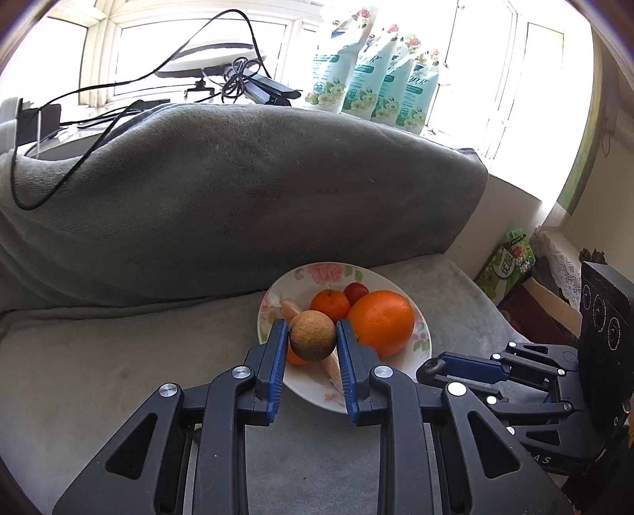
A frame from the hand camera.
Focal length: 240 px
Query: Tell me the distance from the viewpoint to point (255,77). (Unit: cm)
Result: 21.5 centimetres
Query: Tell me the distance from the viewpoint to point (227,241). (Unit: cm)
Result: 20.3 centimetres
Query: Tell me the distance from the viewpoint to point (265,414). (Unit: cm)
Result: 6.5 centimetres
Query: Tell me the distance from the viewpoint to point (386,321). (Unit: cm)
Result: 20.0 centimetres
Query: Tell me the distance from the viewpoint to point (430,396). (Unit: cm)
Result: 6.7 centimetres
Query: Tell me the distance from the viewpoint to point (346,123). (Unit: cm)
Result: 19.7 centimetres
